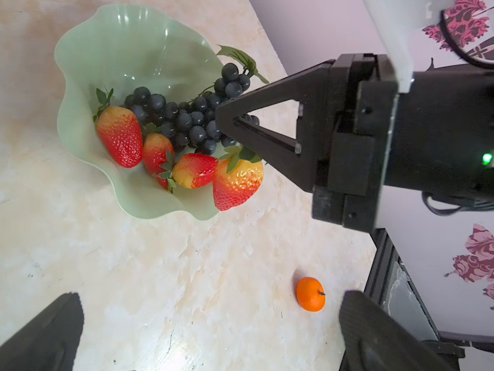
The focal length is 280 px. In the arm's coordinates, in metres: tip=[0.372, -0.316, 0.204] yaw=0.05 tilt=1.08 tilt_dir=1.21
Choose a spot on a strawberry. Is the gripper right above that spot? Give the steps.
Strawberry: pixel (192, 171)
Where the gripper would land: (69, 310)
Gap right in the image: about 0.081 m
Gap up in the image: about 0.116 m
Image right, in the arm's axes = (cos(yaw), sin(yaw)) = (cos(0.05), sin(0.05)) = (0.999, 0.050)
Image up, in the arm's axes = (-sin(yaw), cos(yaw)) = (-0.050, 0.999)
Move = gap right * image right + gap up * image up = 0.081 * (0.999, 0.050) + 0.116 * (-0.050, 0.999) = (0.075, 0.120) m
Goal = tip + move = (0.372, -0.316) + (0.075, 0.120) = (0.447, -0.196) m
Length of the move = sqrt(0.075^2 + 0.120^2) = 0.142 m
Lined up (within 0.02 m)? 0.142 >= 0.02, so no
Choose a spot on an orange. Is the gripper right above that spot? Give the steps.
Orange: pixel (309, 291)
Where the gripper would land: (69, 310)
Gap right in the image: about 0.310 m
Gap up in the image: about 0.017 m
Image right, in the arm's axes = (cos(yaw), sin(yaw)) = (cos(0.05), sin(0.05)) = (0.999, 0.050)
Image up, in the arm's axes = (-sin(yaw), cos(yaw)) = (-0.050, 0.999)
Move = gap right * image right + gap up * image up = 0.310 * (0.999, 0.050) + 0.017 * (-0.050, 0.999) = (0.309, 0.032) m
Goal = tip + move = (0.372, -0.316) + (0.309, 0.032) = (0.681, -0.284) m
Length of the move = sqrt(0.309^2 + 0.032^2) = 0.311 m
Lined up (within 0.02 m)? 0.311 >= 0.02, so no
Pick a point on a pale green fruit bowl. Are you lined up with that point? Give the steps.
Pale green fruit bowl: pixel (129, 48)
Where the gripper would land: (69, 310)
Gap right in the image: about 0.002 m
Gap up in the image: about 0.243 m
Image right, in the arm's axes = (cos(yaw), sin(yaw)) = (cos(0.05), sin(0.05)) = (0.999, 0.050)
Image up, in the arm's axes = (-sin(yaw), cos(yaw)) = (-0.050, 0.999)
Move = gap right * image right + gap up * image up = 0.002 * (0.999, 0.050) + 0.243 * (-0.050, 0.999) = (-0.010, 0.243) m
Goal = tip + move = (0.372, -0.316) + (-0.010, 0.243) = (0.362, -0.073) m
Length of the move = sqrt((-0.010)^2 + 0.243^2) = 0.243 m
Lined up (within 0.02 m)? 0.243 >= 0.02, so no
